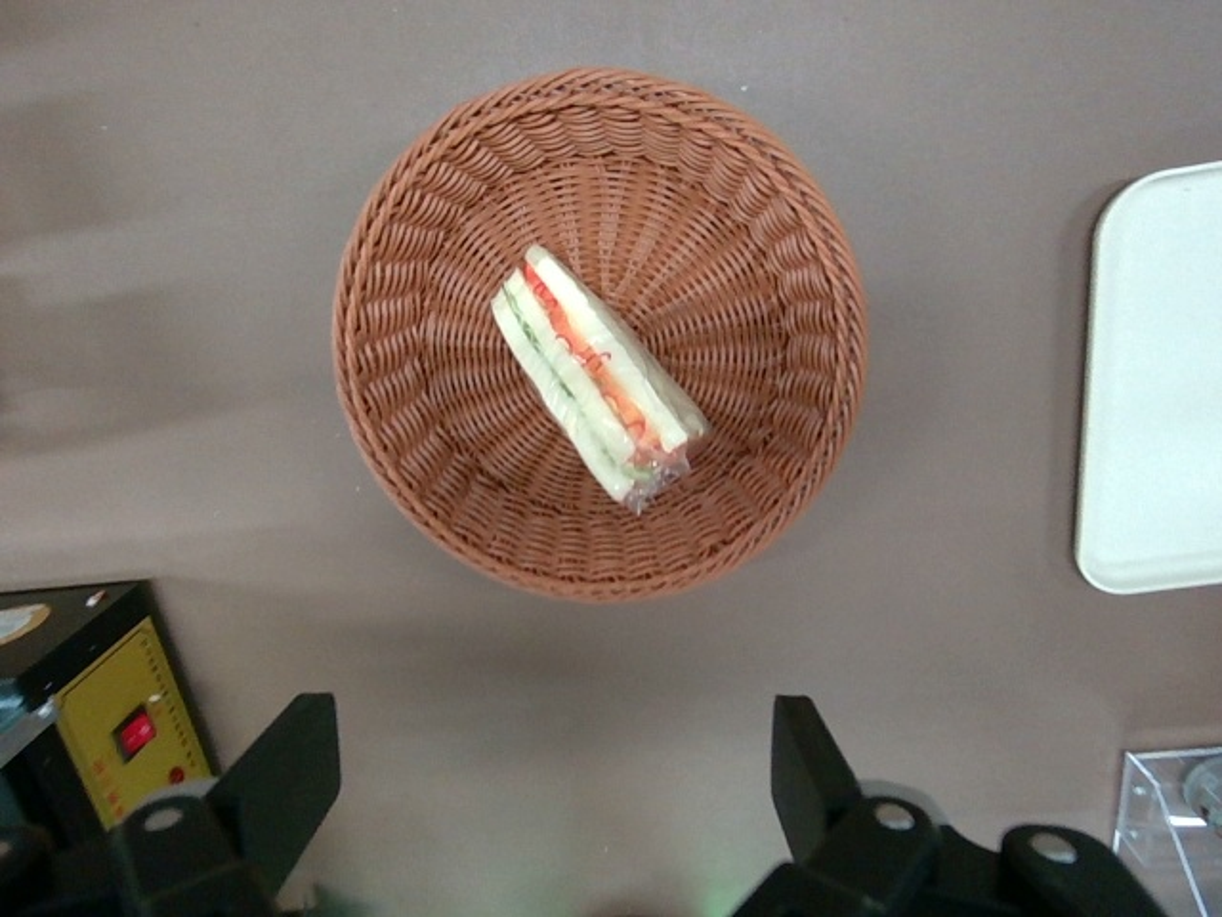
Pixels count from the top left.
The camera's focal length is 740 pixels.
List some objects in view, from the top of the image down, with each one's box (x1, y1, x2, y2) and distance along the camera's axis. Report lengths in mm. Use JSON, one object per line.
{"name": "brown wicker basket", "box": [334, 69, 867, 602], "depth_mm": 422}
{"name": "white plastic tray", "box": [1077, 162, 1222, 592], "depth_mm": 475}
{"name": "wrapped sandwich", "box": [493, 246, 708, 514], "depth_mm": 353}
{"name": "yellow and black box", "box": [0, 581, 216, 842], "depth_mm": 467}
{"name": "clear plastic box", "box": [1113, 747, 1222, 917], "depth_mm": 566}

